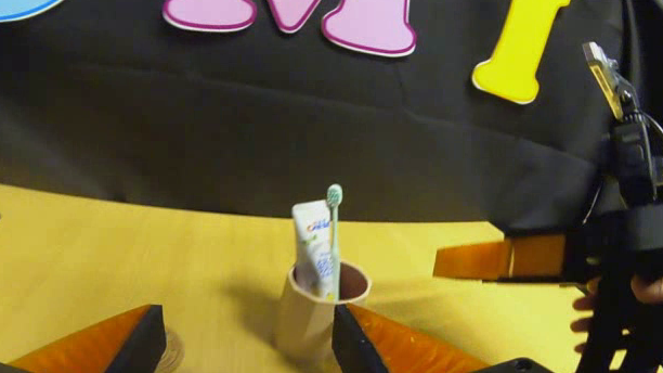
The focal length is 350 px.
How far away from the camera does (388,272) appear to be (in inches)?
18.65

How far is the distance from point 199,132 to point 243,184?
12.1 centimetres

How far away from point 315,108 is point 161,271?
33.2cm

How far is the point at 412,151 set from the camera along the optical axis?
577mm

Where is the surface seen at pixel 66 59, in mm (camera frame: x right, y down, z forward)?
(-353, -196, 339)

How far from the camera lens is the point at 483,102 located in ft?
1.871

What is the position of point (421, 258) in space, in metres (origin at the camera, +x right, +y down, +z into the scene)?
(0.146, 0.129, 0.528)

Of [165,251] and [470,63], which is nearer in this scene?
[165,251]

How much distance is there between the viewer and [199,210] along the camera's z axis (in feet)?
1.775

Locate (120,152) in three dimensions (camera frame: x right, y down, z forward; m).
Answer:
(-0.311, -0.054, 0.445)

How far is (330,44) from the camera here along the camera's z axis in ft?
1.486

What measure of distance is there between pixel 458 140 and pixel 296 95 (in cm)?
31.0

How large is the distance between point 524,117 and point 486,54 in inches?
7.00

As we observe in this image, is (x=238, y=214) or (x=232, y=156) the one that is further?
(x=238, y=214)

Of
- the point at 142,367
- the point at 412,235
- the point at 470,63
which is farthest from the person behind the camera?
the point at 412,235

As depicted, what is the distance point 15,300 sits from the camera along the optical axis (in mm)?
227

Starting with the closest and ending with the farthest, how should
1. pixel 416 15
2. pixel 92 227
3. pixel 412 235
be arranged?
pixel 92 227 → pixel 416 15 → pixel 412 235

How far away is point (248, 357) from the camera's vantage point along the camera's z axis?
0.922ft

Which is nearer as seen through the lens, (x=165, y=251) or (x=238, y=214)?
(x=165, y=251)

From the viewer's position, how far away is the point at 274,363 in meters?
0.280

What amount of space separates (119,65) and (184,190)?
0.243 meters

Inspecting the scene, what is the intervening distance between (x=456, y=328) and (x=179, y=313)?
0.315m

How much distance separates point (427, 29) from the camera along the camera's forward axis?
0.478m
